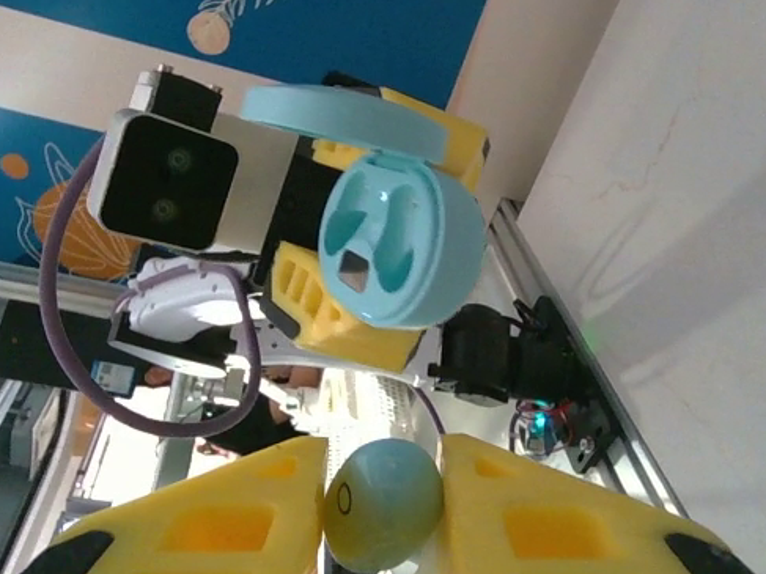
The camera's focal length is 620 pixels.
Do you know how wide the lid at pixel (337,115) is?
1.1 cm
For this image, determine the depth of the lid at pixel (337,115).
12.1 cm
